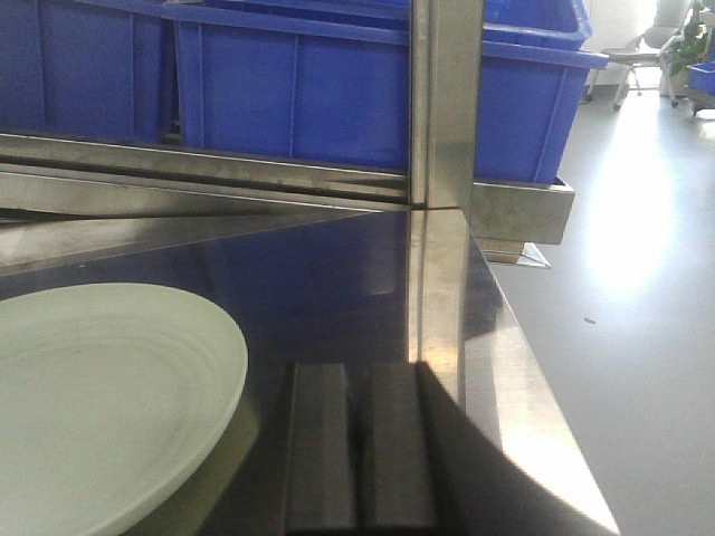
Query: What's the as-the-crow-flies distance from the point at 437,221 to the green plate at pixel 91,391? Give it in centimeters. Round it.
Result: 36 centimetres
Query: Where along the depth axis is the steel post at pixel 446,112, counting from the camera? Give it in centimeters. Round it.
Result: 56 centimetres
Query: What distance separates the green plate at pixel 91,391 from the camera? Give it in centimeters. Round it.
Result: 32 centimetres
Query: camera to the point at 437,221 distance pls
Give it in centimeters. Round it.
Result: 57 centimetres
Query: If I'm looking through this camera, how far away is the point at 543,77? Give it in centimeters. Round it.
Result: 62 centimetres
